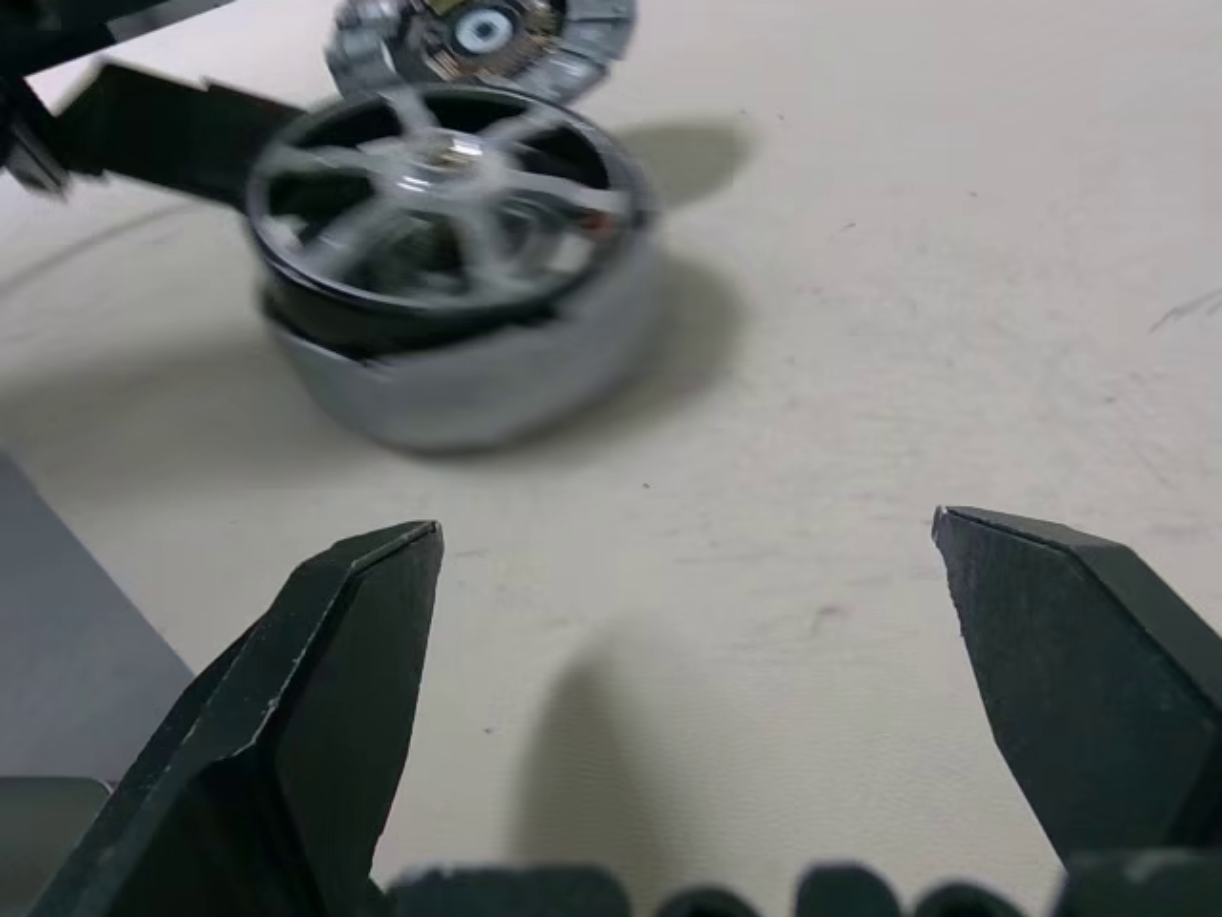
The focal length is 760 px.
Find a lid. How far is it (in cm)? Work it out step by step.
Pixel: (548, 48)
Edges: (327, 52), (623, 52)
Size in pixels = 623 - 327 = 296 px
True size ~ 8.2 cm
Distance = focal length * true size / size in pixels = 760 * 8.2 / 296 = 21.1 cm
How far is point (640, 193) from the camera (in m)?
0.160
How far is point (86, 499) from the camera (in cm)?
16.5
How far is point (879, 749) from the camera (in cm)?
10.6
